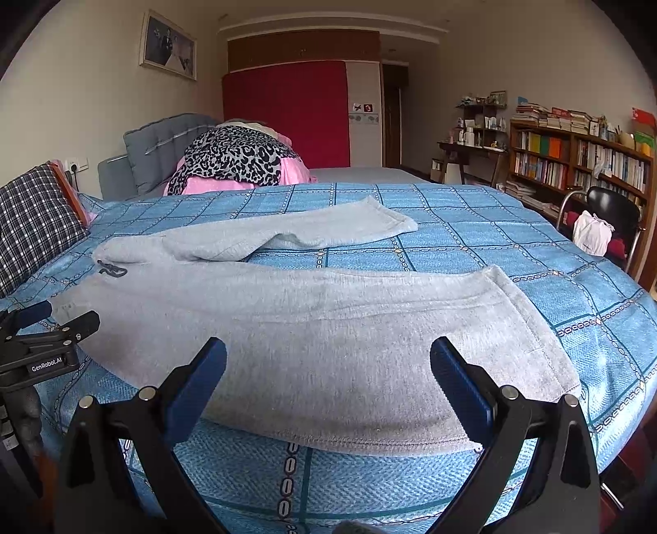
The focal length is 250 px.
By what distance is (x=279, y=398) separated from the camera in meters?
0.166

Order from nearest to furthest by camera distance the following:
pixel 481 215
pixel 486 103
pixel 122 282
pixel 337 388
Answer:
1. pixel 337 388
2. pixel 122 282
3. pixel 481 215
4. pixel 486 103

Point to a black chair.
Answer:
[607, 209]

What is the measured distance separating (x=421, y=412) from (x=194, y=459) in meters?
0.164

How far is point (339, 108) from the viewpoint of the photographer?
120.15 inches

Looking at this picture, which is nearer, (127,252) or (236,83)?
(127,252)

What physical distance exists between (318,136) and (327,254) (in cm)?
336.9

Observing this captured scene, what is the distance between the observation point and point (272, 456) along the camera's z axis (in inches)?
5.12

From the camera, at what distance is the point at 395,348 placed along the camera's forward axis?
19.8 centimetres

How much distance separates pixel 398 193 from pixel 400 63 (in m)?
5.382

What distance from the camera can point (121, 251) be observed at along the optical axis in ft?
1.166

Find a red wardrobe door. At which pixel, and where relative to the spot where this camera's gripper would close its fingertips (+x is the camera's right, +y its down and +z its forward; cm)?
[287,110], offset (-54.3, -227.6, 292.1)

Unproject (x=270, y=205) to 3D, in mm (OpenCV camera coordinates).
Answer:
(-153, -178, 678)

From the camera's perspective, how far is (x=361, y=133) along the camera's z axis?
3.509 meters

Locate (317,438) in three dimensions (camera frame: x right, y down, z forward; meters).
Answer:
(-0.005, 0.110, 0.138)

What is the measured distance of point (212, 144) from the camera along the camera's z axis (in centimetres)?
121.9

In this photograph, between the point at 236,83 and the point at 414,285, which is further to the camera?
the point at 236,83

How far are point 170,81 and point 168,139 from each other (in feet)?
2.861

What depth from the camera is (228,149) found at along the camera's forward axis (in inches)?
43.33
